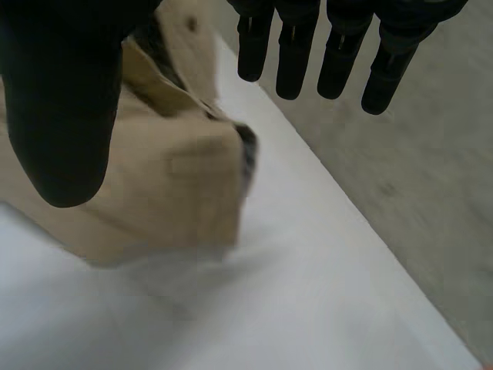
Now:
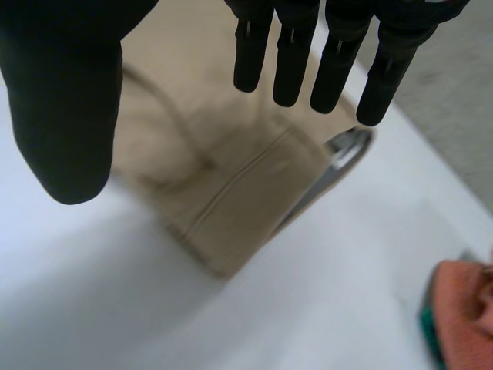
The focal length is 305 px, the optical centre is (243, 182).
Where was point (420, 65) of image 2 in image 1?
[383, 178]
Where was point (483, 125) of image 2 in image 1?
[443, 239]
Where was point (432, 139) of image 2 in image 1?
[397, 249]
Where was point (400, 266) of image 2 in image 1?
out of view
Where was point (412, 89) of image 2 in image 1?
[376, 199]
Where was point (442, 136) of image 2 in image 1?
[406, 246]
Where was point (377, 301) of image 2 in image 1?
out of view
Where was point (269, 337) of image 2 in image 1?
out of view
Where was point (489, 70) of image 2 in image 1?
[443, 189]
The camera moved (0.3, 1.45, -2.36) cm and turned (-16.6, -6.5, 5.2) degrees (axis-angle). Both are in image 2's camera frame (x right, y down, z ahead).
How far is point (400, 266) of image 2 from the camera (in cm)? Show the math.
Same point in image 1: out of view, so can't triangulate
Depth by eye ≈ 32.1 cm
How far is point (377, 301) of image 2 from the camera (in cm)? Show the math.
Same point in image 1: out of view, so can't triangulate
Depth by eye ≈ 27.6 cm
